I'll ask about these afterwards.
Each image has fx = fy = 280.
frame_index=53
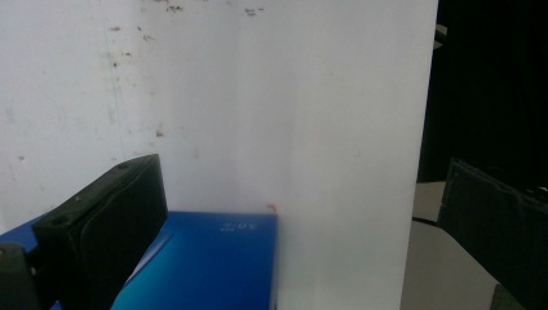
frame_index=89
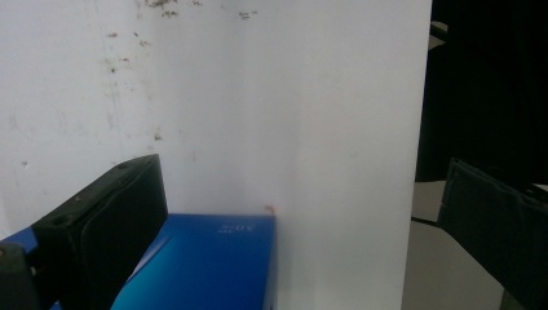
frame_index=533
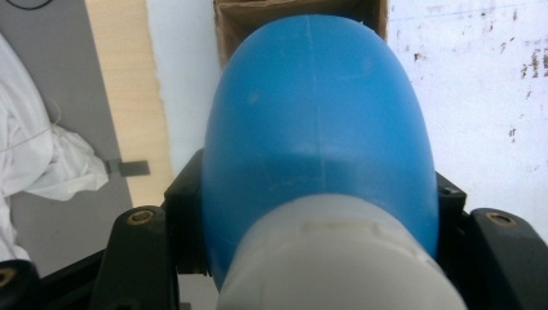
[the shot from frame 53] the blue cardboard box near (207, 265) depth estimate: 211 mm.
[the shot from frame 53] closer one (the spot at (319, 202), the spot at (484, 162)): The spot at (319, 202).
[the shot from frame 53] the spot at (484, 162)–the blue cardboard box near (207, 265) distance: 390 mm.
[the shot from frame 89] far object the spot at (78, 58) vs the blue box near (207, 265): The spot at (78, 58).
